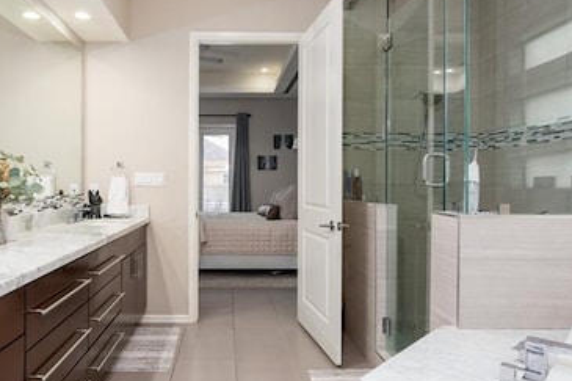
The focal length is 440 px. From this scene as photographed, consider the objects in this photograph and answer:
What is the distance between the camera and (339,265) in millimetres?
2794

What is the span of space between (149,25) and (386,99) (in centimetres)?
195

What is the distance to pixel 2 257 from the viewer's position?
1.61m

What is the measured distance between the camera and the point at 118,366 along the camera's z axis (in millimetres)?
2648

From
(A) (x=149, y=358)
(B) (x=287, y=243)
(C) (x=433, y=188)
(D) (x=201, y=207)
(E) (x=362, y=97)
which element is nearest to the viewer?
(C) (x=433, y=188)

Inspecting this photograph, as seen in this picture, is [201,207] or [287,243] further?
[201,207]

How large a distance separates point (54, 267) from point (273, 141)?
23.1 feet

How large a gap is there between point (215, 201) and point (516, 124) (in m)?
6.19

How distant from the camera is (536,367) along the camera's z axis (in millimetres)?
1215

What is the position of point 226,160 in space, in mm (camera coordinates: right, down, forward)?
(-1183, -574, 8366)

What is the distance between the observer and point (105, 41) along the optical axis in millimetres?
3380

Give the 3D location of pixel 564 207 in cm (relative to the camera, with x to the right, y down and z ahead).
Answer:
(138, 8, 237)

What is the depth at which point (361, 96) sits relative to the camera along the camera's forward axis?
3332 millimetres

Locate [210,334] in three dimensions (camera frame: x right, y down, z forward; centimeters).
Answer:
(-57, 107, 324)

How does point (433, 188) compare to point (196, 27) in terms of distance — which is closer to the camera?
point (433, 188)

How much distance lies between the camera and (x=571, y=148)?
8.53ft

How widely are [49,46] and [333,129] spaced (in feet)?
6.86

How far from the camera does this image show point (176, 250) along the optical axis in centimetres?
350

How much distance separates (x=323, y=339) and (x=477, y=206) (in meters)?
1.62

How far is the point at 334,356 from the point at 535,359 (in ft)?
5.63

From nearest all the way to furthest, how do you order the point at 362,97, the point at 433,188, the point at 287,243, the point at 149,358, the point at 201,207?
the point at 433,188 < the point at 149,358 < the point at 362,97 < the point at 287,243 < the point at 201,207

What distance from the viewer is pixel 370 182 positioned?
10.6ft
